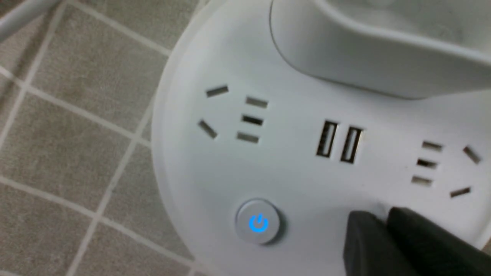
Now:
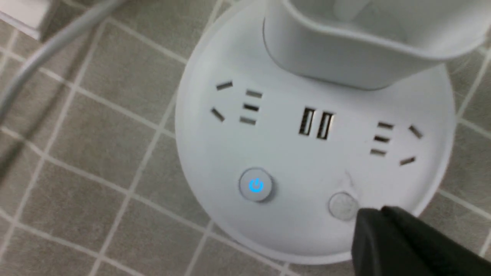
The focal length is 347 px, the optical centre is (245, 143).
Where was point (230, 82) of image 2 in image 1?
[225, 87]
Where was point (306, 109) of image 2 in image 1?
[326, 122]
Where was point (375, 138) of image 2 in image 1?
[418, 161]
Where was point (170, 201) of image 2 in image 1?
[148, 228]
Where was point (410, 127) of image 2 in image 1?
[465, 148]
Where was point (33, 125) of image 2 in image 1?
out of view
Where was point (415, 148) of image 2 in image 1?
[471, 176]
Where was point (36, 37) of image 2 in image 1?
out of view
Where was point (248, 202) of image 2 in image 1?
[247, 242]
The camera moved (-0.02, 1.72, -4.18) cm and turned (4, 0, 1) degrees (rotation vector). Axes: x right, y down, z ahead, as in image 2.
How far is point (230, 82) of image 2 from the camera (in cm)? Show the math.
Match in image 1: (225, 87)
Lens distortion: small
With the camera's turn undone = (225, 87) rotated by (-4, 0, -1) degrees = (224, 112)
Shift in y = 112 − 82 = 30 px
Pixels from centre = 112 − 143 = -31 px
Depth = (focal length × move down − pixels from centre × move ahead) ÷ shift = (347 × 1.72 − (-31) × (-4.18)) ÷ 30 = (596.84 − 129.58) ÷ 30 = 467.26 ÷ 30 = 15.6 cm
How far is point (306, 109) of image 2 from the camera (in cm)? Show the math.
Match in image 1: (326, 122)
Lens distortion: small
With the camera's turn undone = (326, 122) rotated by (-4, 0, -1) degrees = (326, 145)
Shift in y = 145 − 109 = 36 px
Pixels from centre = 145 − 143 = 2 px
Depth = (focal length × move down − pixels from centre × move ahead) ÷ shift = (347 × 1.72 − 2 × (-4.18)) ÷ 36 = (596.84 − (-8.36)) ÷ 36 = 605.2 ÷ 36 = 16.8 cm
